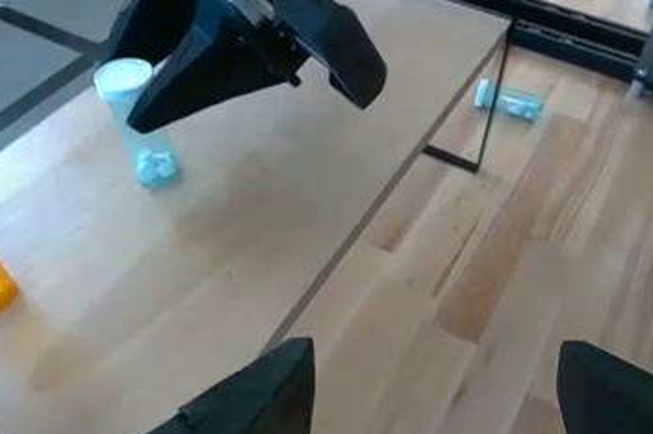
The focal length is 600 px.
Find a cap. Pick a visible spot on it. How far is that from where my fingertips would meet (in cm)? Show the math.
Where the fingertips would meet: at (449, 369), depth ~ 11.0 cm
Cap: at (123, 75), depth ~ 27.7 cm
Forward = object depth - fingertip depth = 27.7 - 11.0 = 16.7 cm
Right of the fingertips ~ -13.5 cm
Down from the fingertips ~ -10.7 cm
Straight-line distance = sqrt(forward**2 + right**2 + down**2) = sqrt(16.7**2 + (-13.5)**2 + (-10.7)**2) = 24.0 cm
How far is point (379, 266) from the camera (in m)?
0.48
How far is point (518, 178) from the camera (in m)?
0.55
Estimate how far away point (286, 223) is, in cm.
30.7
